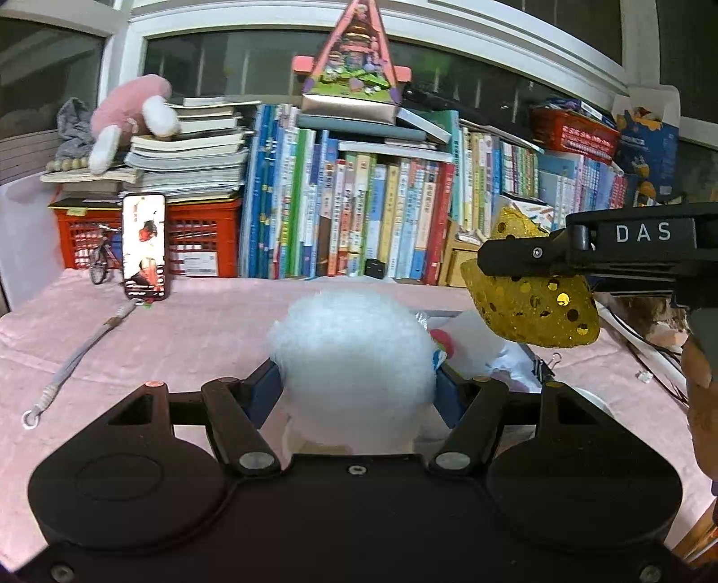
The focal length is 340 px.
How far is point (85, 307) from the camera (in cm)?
38.7
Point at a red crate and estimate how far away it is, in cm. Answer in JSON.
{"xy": [202, 238], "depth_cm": 49.6}
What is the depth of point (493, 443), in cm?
6.6
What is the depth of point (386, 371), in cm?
12.6
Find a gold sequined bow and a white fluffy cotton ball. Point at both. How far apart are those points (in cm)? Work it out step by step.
Gold sequined bow: at (539, 314), depth: about 15.8 cm
White fluffy cotton ball: at (355, 341), depth: about 13.0 cm
Offset in the image plane: about 9.7 cm
Depth offset = 15.8 - 13.0 = 2.8 cm
Total distance = sqrt(offset in the image plane^2 + depth offset^2) = sqrt(9.7^2 + 2.8^2) = 10.1 cm
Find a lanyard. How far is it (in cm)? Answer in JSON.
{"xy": [76, 359], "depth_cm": 28.7}
